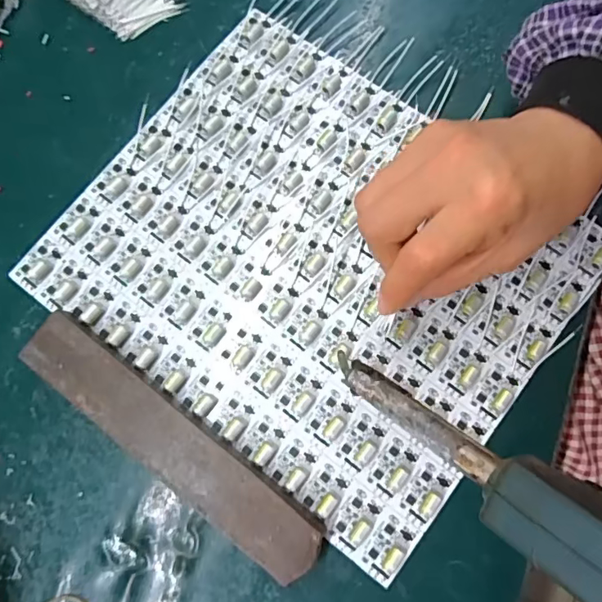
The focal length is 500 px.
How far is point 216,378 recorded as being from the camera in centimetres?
30.1

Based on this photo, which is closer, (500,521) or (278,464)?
(500,521)

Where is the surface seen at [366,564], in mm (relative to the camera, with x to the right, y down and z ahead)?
(35, 143, 268)

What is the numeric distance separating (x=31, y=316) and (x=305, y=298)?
6.63 inches

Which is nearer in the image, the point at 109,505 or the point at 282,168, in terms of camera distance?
the point at 109,505

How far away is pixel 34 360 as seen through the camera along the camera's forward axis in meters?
0.298

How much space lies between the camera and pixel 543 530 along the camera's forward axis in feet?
0.527

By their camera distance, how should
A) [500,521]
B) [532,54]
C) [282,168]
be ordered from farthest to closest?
[282,168], [532,54], [500,521]

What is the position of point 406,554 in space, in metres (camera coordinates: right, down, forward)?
(0.057, 0.137, 0.265)

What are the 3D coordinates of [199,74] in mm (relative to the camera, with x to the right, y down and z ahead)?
(-68, -154, 348)

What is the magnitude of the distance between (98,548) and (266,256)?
0.190m

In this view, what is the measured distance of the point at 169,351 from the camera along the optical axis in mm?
307

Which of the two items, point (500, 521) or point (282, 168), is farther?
point (282, 168)

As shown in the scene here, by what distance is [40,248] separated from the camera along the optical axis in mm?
331

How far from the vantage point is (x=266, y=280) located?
1.012 ft

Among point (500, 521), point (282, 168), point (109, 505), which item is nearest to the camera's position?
point (500, 521)

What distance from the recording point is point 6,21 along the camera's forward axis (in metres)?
0.374

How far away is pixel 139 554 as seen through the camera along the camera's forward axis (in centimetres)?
28.5

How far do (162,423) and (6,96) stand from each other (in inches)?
9.84

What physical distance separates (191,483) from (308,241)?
0.154m

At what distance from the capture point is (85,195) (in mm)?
336

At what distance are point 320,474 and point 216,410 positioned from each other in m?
0.070

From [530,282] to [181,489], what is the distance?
23.0 centimetres
